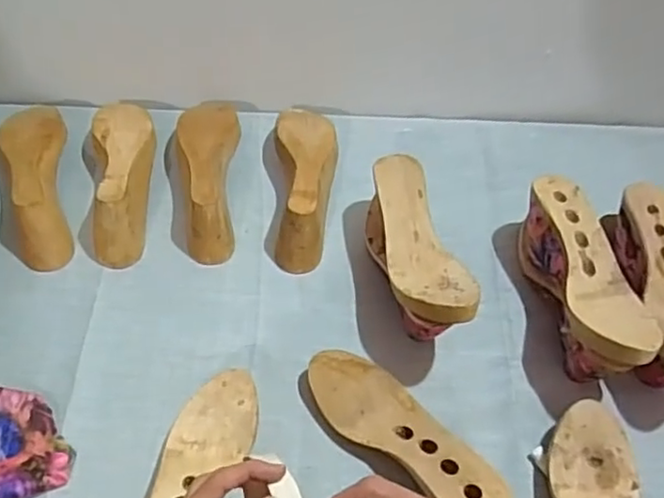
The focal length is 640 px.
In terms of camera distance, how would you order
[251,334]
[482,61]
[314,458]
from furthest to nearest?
[482,61] > [251,334] > [314,458]

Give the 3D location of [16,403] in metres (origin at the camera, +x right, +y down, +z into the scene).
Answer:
(-0.337, 0.165, 0.668)

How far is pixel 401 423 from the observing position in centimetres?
68.6

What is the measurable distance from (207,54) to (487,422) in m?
0.707

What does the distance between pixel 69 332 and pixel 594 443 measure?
1.916ft

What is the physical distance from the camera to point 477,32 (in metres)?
0.978

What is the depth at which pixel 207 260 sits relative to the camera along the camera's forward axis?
795 mm

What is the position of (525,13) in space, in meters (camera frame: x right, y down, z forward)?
(0.274, -0.334, 0.930)

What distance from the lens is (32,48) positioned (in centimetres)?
90.5

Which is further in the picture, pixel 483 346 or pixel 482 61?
pixel 482 61

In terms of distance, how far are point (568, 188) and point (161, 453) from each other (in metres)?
0.551

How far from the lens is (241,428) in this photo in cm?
67.0

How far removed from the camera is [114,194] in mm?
745

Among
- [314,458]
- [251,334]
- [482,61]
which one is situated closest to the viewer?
[314,458]

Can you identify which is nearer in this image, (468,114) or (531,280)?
(531,280)

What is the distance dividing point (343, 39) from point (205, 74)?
9.17 inches

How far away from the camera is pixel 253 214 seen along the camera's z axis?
2.763ft

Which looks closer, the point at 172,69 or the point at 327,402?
the point at 327,402

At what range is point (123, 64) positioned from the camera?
991 millimetres

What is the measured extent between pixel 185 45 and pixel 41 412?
618mm

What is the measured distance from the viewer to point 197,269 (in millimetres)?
795

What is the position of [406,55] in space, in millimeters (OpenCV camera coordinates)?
(118, -309, 1036)

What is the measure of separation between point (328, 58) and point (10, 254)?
57.8 centimetres
